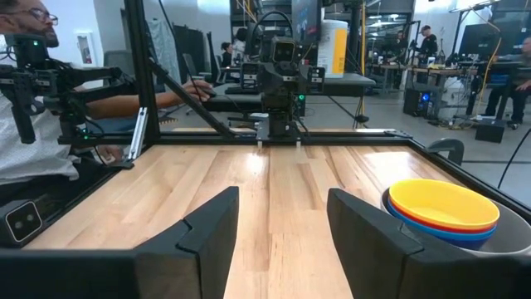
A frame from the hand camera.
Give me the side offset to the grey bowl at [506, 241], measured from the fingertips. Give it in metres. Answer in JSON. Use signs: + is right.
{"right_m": 0.288}
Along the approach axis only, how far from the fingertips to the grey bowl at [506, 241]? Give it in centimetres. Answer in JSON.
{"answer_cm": 17.4}
